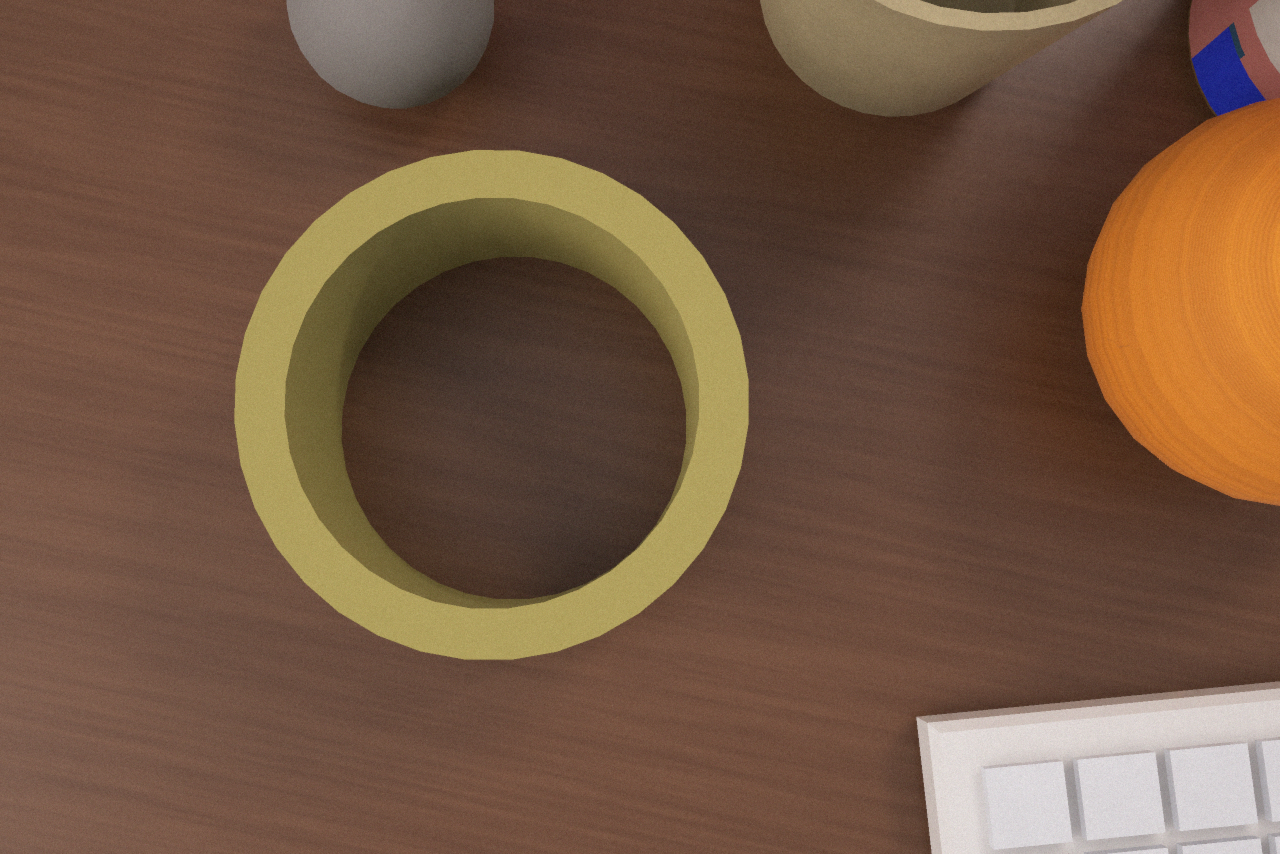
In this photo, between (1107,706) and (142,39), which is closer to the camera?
(1107,706)

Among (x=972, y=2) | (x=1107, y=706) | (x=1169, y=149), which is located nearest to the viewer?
(x=1169, y=149)

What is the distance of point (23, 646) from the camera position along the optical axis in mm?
278

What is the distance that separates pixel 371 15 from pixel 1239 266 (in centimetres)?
16.7

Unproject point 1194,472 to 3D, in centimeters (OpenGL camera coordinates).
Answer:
(10.7, -0.9, -24.8)

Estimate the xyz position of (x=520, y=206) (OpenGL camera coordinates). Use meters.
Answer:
(-0.023, 0.042, -0.245)

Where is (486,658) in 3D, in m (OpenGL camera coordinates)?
(-0.028, -0.042, -0.232)

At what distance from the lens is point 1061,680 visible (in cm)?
28.0

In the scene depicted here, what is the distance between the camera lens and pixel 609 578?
234 mm

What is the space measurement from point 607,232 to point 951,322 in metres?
0.090

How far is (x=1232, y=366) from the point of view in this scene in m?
0.225

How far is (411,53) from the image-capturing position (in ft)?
0.843

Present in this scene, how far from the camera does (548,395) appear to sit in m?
0.285

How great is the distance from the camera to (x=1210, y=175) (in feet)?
0.758

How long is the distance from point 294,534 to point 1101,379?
0.523 feet

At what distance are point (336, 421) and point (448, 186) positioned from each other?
6.5 cm

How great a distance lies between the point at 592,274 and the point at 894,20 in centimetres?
9.5

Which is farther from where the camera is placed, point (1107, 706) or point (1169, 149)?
point (1107, 706)

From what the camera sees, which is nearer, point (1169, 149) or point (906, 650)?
point (1169, 149)

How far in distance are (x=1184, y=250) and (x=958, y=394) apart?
0.220 feet

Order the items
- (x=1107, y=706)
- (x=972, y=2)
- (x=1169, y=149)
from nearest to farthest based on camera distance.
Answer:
(x=1169, y=149) < (x=1107, y=706) < (x=972, y=2)

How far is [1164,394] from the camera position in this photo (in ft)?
0.779

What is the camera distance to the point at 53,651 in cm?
27.8
